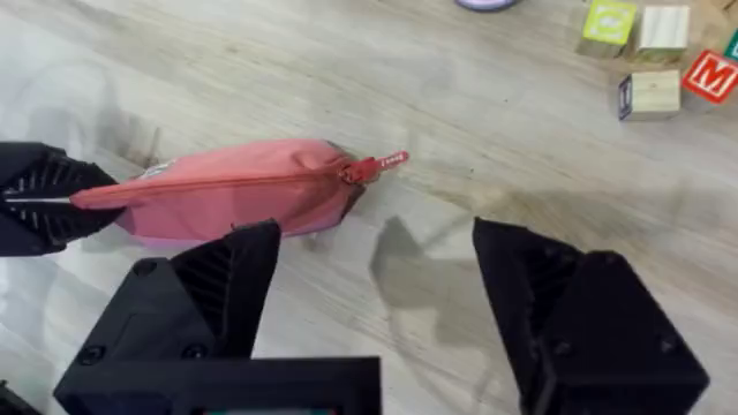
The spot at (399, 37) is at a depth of 37.7 cm.
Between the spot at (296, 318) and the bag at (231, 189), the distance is 14.2 cm.
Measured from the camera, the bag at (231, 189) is 31.3 cm away.
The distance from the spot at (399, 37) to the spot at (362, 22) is 3.9 cm.
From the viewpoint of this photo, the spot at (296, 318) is 38.7 cm away.
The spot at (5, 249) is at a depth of 31.6 cm.
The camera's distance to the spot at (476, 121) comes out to 35.6 cm.
